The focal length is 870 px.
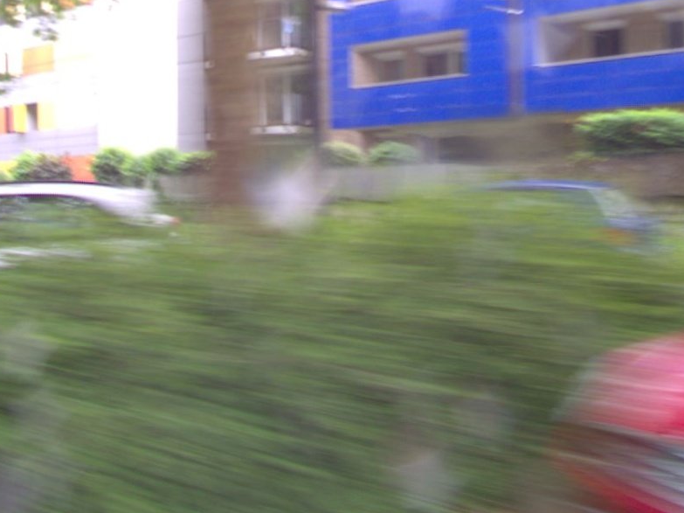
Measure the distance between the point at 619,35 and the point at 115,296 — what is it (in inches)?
1115

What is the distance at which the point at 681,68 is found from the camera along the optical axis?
24069 mm

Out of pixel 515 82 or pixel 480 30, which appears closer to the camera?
pixel 515 82

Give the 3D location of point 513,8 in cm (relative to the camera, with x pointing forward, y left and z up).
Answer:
(2638, -503, 719)

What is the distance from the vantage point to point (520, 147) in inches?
1048

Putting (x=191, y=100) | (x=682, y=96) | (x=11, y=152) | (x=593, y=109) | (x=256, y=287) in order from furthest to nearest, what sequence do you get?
(x=11, y=152), (x=191, y=100), (x=593, y=109), (x=682, y=96), (x=256, y=287)

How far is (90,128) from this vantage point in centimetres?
3942

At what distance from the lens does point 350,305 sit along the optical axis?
4.82 m

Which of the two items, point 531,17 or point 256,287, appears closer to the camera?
point 256,287

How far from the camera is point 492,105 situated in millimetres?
27012

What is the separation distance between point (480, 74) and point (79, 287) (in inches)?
936

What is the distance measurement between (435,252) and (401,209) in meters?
1.06

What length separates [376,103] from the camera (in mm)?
29219

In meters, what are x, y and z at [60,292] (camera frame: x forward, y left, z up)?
(4.88, 1.62, -0.21)

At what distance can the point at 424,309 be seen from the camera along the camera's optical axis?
14.6ft

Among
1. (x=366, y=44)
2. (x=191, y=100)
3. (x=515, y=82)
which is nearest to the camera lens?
(x=515, y=82)

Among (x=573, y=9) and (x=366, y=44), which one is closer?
(x=573, y=9)

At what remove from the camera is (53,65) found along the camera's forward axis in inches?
1604

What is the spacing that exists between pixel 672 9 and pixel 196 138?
17204mm

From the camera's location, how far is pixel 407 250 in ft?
17.3

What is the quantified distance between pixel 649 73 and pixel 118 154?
19386 mm

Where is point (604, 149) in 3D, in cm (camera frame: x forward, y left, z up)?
(2218, -631, 257)

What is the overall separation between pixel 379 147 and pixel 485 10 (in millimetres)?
6347
